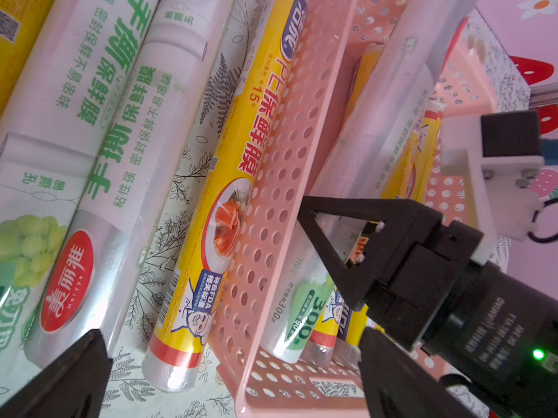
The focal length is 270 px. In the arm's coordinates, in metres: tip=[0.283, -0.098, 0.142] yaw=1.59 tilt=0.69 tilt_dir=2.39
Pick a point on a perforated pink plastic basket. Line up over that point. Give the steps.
Perforated pink plastic basket: at (372, 13)
Where the gripper would land: (153, 254)
Offset right in the picture ≈ 0.202 m
Offset up in the picture ≈ 0.209 m
Picture right, in the arm's axes = (cos(yaw), sin(yaw)) = (cos(1.59), sin(1.59)) = (-0.019, 1.000)
Picture up, in the arm's axes = (-sin(yaw), cos(yaw)) = (-1.000, -0.019)
Move = offset right × picture right + offset up × picture up = 0.202 × (-0.019, 1.000) + 0.209 × (-1.000, -0.019) = (-0.213, 0.198) m
Goal = tip + move = (0.283, -0.098) + (-0.213, 0.198) = (0.070, 0.100) m
Distance to move = √((-0.213)² + 0.198²) = 0.291 m
Lined up before moving (within 0.02 m)? 0.291 ≥ 0.02, so no
